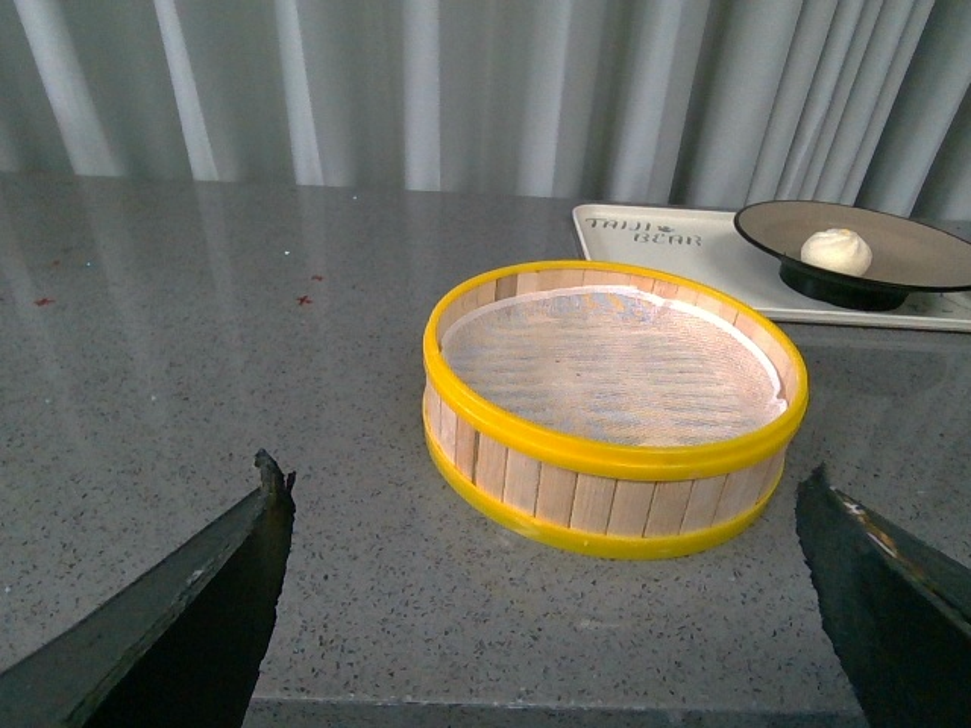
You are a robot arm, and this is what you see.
| L/R of the round yellow-rimmed wooden steamer basket at (x=578, y=493) w.r.t. gripper | right |
| the round yellow-rimmed wooden steamer basket at (x=578, y=493) along-axis offset from the jaw tips (cm) | 14 |
